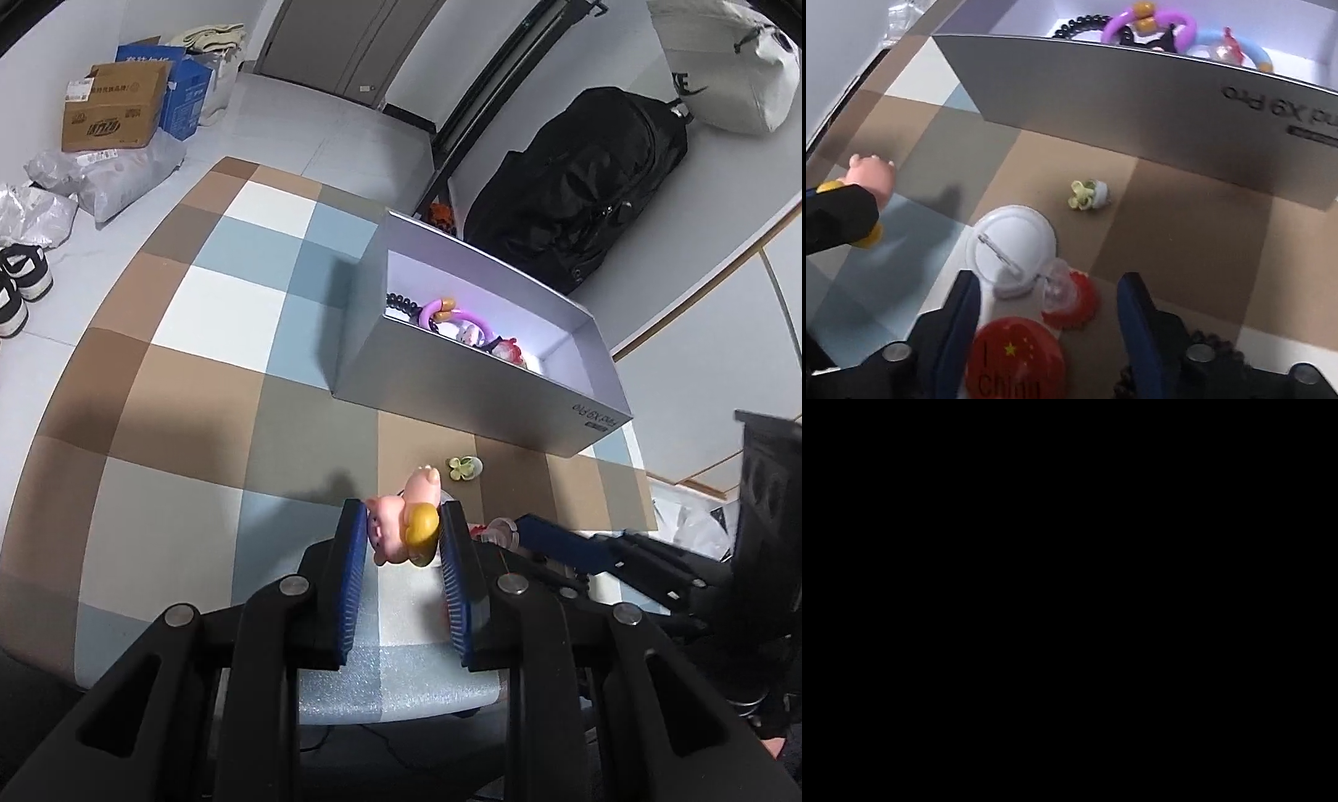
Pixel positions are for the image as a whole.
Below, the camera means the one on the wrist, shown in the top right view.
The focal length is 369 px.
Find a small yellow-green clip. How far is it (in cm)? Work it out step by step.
Position in the image: (1087, 193)
Edge pixels: (1071, 195), (1109, 195)
Size in pixels = 1109 - 1071 = 38 px
Physical size ≈ 1.6 cm
Distance = focal length · physical size / size in pixels = 369 · 1.6 / 38 = 15.5 cm
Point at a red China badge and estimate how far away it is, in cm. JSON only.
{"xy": [1015, 368], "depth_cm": 12.3}
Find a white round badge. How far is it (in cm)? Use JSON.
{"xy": [1010, 242], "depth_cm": 15.7}
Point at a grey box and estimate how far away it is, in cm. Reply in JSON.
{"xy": [1189, 122], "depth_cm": 12.5}
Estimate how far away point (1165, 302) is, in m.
0.127
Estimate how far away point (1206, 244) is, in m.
0.133
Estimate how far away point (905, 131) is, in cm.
21.7
